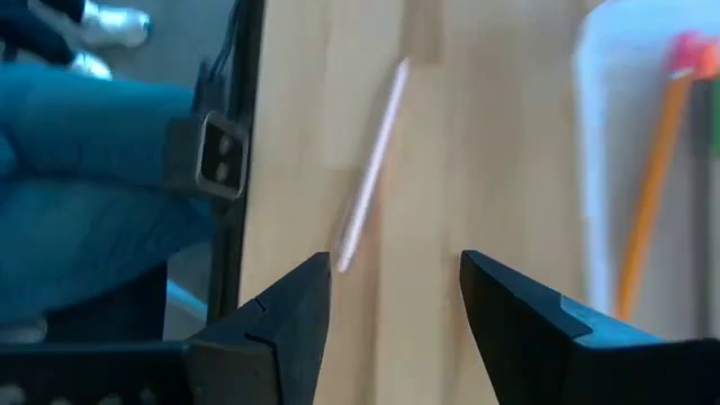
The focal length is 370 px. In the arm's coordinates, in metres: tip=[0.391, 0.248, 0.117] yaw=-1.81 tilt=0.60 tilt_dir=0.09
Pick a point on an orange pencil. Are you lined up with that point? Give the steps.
Orange pencil: at (686, 48)
Going straight down, the gripper lands at: (425, 273)
Offset right in the image ≈ 0.159 m
Offset up in the image ≈ 0.132 m
Image right, in the arm's axes = (cos(yaw), sin(yaw)) = (cos(-1.81), sin(-1.81)) = (-0.237, -0.972)
Image up, in the arm's axes = (-sin(yaw), cos(yaw)) = (0.972, -0.237)
Move = offset right × image right + offset up × image up = 0.159 × (-0.237, -0.972) + 0.132 × (0.972, -0.237) = (0.091, -0.186) m
Target = tip + move = (0.391, 0.248) + (0.091, -0.186) = (0.482, 0.062) m
Distance to move = √(0.091² + (-0.186)²) = 0.207 m
Lined up (within 0.02 m)? 0.207 ≥ 0.02, so no
